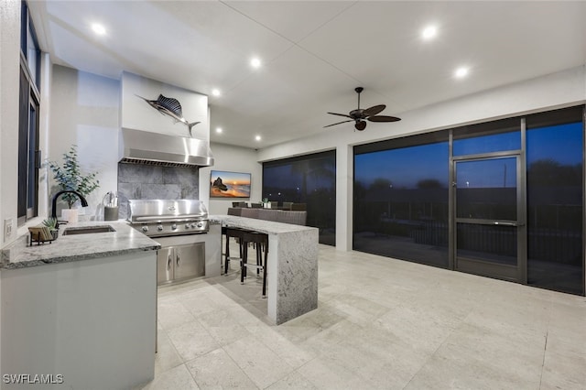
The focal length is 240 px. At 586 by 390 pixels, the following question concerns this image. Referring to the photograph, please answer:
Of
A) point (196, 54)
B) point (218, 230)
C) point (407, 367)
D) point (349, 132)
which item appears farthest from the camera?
point (349, 132)

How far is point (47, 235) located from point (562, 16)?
15.0ft

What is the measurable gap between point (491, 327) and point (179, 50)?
4.52 metres

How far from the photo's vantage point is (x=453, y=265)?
14.1 feet

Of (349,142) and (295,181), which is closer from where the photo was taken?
(349,142)

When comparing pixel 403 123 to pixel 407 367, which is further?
pixel 403 123

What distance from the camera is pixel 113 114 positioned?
3.56 meters

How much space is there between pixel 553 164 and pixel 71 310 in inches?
216

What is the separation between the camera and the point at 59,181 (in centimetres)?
311

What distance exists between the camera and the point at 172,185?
3990mm

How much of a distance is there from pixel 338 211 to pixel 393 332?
12.6ft

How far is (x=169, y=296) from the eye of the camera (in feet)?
9.70

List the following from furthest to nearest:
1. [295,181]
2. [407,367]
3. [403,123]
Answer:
[295,181] → [403,123] → [407,367]

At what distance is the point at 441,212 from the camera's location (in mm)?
4504

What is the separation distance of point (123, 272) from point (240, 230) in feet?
6.26

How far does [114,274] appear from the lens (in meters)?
1.46

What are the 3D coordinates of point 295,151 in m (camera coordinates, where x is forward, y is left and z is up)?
(7.09, -0.07, 1.29)

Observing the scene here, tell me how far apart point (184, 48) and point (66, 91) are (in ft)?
6.30

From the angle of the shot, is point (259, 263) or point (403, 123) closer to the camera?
point (259, 263)

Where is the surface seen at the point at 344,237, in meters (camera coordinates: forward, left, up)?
(5.78, -1.25, -1.03)

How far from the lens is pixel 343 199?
5.85 meters

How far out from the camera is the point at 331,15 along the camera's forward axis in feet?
7.49

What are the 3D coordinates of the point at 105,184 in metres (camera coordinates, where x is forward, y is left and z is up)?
(3.50, 2.73, 0.15)
